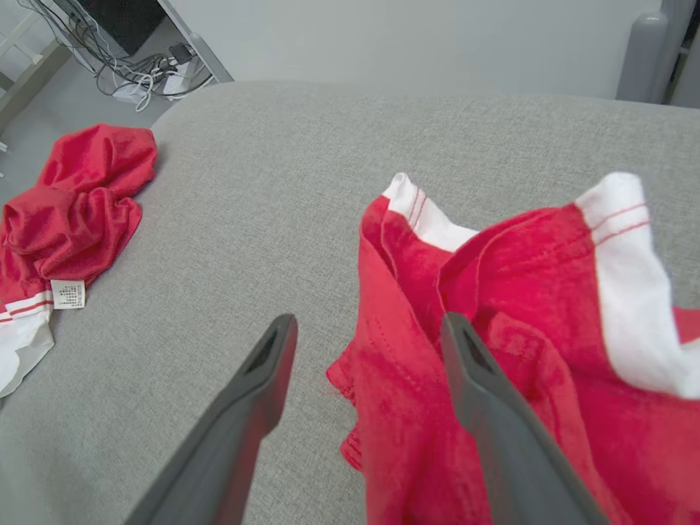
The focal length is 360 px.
- What distance separates the surface at (x=158, y=371) from the red cloth @ (x=537, y=292)? In cm, please. Number only.
= 25.5
- I need to know if the red cloth @ (x=537, y=292) is closer than 6.5cm to the camera. True or false?
= False.
- Tell me how far it is between the surface at (x=106, y=478) and the surface at (x=270, y=278). In cm, please. Number only.
= 18.0
- What's the length of the vector from the surface at (x=251, y=406) to the surface at (x=139, y=160)? In cm, please. Number only.
= 41.4
